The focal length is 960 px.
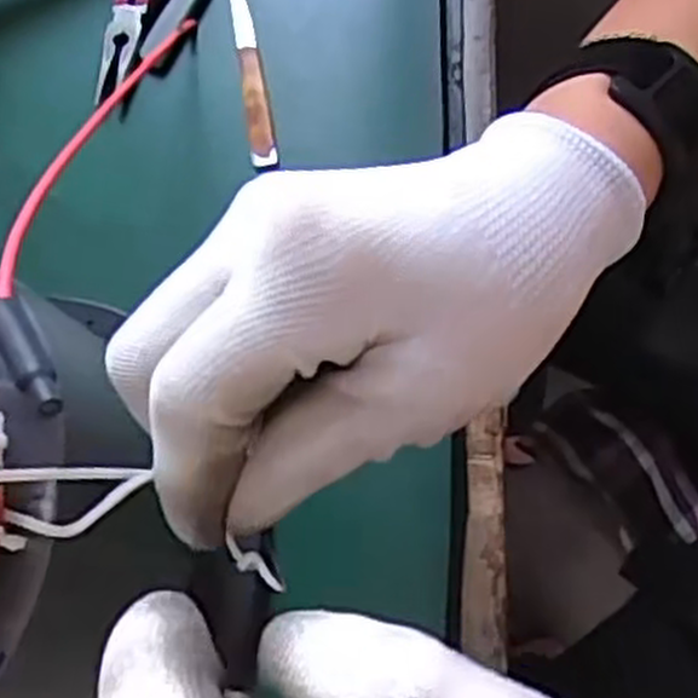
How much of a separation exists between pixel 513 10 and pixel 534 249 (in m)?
0.530

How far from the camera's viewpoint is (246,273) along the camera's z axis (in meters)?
0.199

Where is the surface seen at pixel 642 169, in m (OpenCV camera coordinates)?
(0.078, -0.047, 0.245)

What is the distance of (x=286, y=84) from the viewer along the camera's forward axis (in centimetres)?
42.9

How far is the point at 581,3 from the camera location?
67.0 cm

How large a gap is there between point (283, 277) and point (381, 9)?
0.285m

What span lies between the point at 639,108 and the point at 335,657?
0.151 m

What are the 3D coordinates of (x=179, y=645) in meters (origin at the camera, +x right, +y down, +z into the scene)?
(-0.028, 0.049, 0.179)

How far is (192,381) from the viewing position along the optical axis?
7.70 inches

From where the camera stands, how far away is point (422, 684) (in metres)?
0.177

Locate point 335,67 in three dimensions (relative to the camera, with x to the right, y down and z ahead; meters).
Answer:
(-0.006, -0.129, 0.431)

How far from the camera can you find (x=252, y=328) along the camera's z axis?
0.193m

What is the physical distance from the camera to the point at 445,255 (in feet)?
0.653

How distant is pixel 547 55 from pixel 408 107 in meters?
0.334

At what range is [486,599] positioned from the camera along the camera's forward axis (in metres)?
0.363

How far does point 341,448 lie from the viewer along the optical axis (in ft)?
0.693
